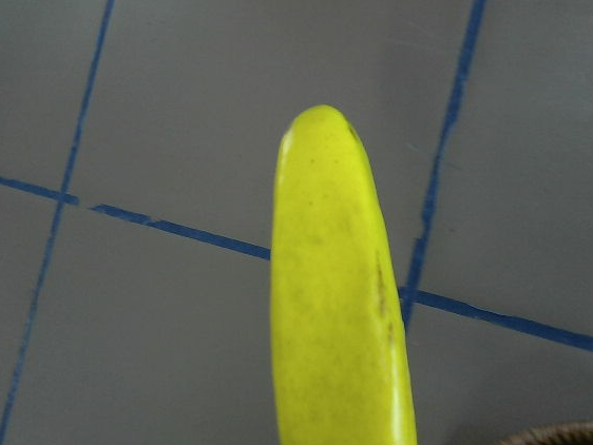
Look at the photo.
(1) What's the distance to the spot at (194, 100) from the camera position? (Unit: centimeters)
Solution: 49.8 cm
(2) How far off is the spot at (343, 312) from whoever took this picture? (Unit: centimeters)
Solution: 11.8 cm
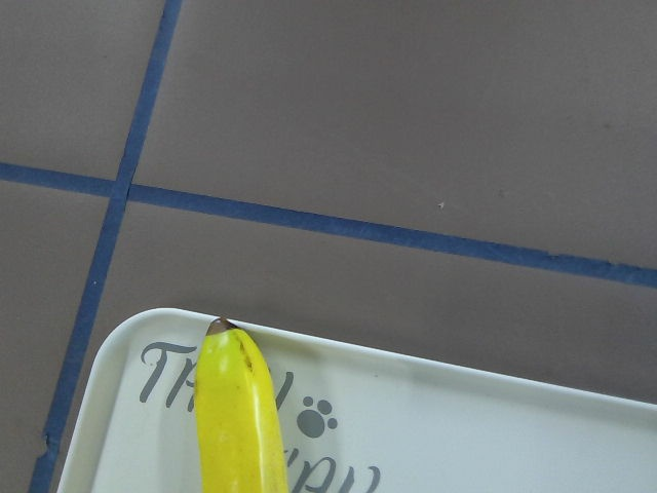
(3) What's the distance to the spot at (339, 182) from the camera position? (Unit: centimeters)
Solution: 26.2 cm
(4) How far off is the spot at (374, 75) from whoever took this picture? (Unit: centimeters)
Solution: 27.4 cm
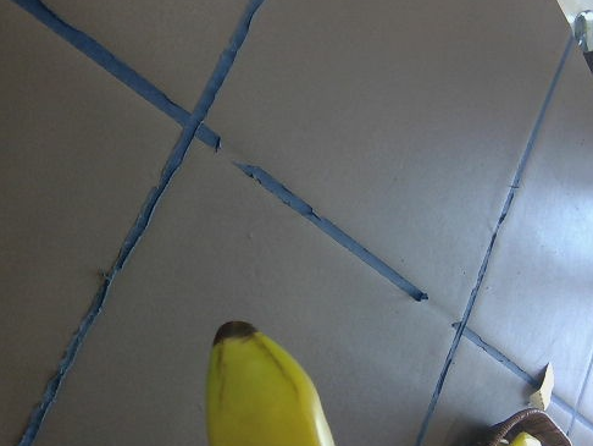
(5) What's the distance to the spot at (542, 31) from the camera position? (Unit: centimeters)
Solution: 65.6 cm
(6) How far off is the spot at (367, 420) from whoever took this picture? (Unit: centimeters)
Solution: 52.3 cm
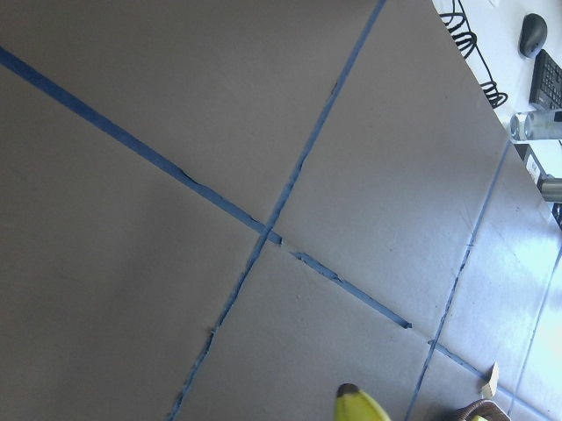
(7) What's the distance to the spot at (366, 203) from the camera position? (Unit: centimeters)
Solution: 51.1 cm
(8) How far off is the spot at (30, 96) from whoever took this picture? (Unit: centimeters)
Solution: 28.0 cm
